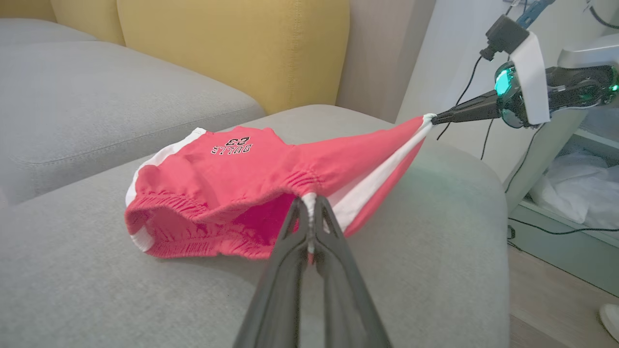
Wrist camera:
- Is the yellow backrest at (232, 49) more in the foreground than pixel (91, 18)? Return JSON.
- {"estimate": true}
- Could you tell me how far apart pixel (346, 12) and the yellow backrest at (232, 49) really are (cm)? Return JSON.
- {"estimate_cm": 37.6}
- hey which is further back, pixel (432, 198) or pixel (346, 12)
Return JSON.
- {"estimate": "pixel (346, 12)"}
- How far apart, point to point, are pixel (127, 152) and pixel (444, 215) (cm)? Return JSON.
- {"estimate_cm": 55.4}
